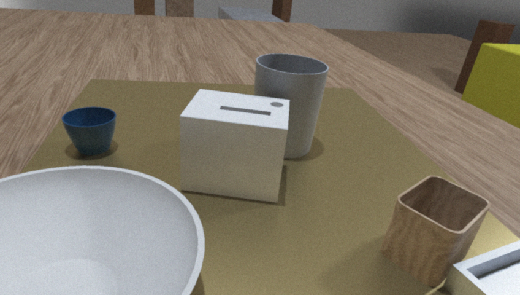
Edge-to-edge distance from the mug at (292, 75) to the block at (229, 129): 0.4 inches
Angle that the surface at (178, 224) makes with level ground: 49°
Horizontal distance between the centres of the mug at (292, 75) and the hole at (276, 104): 2.6 inches
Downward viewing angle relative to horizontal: 28°
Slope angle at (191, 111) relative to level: 0°
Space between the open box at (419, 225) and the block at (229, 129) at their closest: 3.7 inches
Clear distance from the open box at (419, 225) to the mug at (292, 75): 5.3 inches
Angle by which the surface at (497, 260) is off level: 90°
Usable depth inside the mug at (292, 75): 3.8 inches
